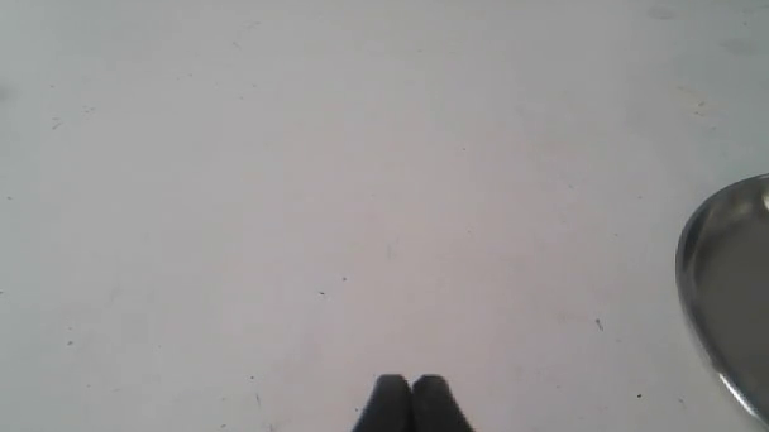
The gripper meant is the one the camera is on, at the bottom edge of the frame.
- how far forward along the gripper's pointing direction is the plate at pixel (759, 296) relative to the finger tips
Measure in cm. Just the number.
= 20
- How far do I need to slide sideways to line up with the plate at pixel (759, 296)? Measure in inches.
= right 7
